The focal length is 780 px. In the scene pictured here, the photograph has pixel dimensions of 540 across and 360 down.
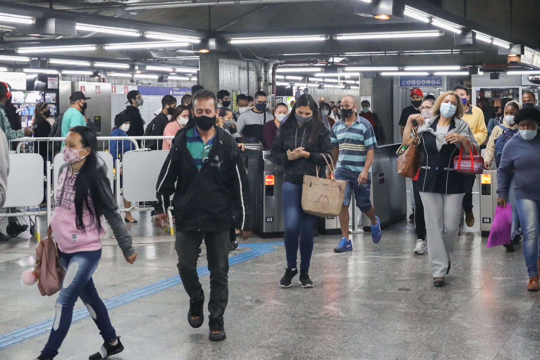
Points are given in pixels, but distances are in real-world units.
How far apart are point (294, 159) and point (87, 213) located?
2.79m

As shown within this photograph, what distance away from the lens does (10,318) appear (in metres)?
6.19

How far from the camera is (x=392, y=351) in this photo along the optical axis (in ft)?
17.2

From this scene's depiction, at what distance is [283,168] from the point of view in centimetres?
1042

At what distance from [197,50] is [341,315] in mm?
12281

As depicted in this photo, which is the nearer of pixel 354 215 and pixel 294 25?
pixel 354 215

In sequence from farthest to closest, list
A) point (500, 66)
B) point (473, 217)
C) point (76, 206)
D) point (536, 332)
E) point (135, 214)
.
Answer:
point (500, 66) → point (135, 214) → point (473, 217) → point (536, 332) → point (76, 206)

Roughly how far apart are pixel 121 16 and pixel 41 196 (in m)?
4.80

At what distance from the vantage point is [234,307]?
6.50 meters

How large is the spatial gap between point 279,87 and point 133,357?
93.7 feet

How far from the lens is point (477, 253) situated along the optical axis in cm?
910

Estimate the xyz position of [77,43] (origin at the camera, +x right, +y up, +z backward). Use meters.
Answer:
(-3.86, 2.74, -15.41)

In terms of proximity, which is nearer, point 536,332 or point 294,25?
point 536,332

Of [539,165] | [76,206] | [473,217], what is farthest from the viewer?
[473,217]

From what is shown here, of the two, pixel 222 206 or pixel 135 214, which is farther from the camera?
pixel 135 214

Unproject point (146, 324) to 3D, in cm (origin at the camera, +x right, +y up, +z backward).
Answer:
(-95, -111, -599)

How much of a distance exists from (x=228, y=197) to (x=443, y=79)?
79.2 feet

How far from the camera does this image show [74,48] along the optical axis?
54.7ft

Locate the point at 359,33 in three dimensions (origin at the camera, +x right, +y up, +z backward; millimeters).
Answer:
(1686, 2769, -14658)

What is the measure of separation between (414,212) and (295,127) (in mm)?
2863

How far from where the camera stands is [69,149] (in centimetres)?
480

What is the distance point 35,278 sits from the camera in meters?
4.87

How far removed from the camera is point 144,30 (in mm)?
11907
